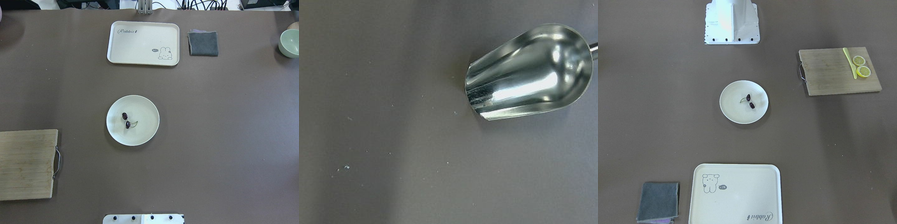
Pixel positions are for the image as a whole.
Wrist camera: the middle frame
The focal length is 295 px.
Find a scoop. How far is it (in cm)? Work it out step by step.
Position in the image: (530, 82)
Edges: (552, 24), (581, 95)
Apparent size = sqrt((581 - 552)^2 + (95 - 24)^2) = 77 px
Real size ≈ 8.8 cm
Depth = focal length * real size / apparent size = 295 * 8.8 / 77 = 33.7 cm
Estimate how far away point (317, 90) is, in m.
0.343
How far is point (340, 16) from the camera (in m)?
0.343
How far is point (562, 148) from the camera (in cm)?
38.2
